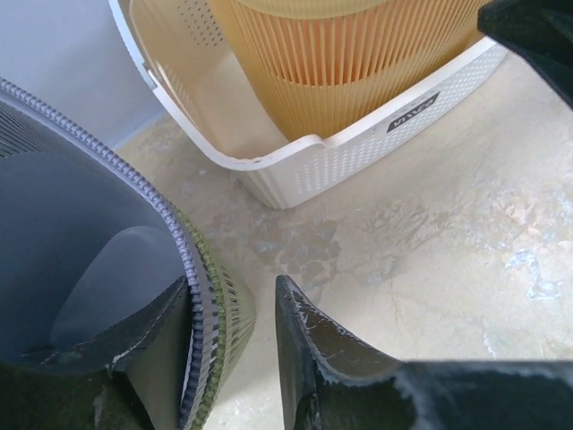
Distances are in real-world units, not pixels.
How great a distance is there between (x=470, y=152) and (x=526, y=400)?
0.490m

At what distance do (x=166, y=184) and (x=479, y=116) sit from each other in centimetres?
40.2

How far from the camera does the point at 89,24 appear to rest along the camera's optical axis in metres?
0.388

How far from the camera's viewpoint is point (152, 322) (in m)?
0.092

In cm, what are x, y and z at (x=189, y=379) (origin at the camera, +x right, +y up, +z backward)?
(-3.1, -5.2, -11.9)

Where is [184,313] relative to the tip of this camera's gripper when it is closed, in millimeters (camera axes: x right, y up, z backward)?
(-13, -5, 29)

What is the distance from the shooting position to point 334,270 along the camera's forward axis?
1.507ft

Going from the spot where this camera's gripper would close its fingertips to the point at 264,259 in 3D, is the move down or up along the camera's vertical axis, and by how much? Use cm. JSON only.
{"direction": "down", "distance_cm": 2.9}

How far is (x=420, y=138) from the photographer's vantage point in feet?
1.590

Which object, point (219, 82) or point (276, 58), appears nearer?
point (276, 58)

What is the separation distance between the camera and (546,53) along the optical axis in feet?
0.540

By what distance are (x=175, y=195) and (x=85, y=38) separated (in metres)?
0.206

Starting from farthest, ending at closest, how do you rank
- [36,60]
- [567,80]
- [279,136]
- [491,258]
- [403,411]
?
1. [279,136]
2. [491,258]
3. [36,60]
4. [567,80]
5. [403,411]

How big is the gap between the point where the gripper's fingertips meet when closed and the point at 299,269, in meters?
0.321

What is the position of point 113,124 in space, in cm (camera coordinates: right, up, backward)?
(-23.8, 12.4, -51.0)

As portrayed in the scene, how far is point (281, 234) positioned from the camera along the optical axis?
476 mm

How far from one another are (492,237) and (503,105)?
16.3 centimetres

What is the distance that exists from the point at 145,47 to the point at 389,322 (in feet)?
1.273

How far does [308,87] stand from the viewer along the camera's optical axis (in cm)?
29.2

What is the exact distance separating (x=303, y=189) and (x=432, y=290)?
18.5 cm

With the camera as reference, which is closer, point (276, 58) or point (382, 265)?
point (276, 58)

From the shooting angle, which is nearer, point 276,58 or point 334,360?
point 334,360

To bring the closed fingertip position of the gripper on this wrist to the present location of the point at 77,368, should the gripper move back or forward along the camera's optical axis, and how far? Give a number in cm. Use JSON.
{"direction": "back", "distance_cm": 8.6}

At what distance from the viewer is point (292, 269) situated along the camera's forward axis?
0.465 metres

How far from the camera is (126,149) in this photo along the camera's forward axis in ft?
1.736

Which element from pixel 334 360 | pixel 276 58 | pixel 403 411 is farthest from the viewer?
pixel 276 58

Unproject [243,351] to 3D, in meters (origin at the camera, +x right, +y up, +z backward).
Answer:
(-0.052, -0.160, -0.447)
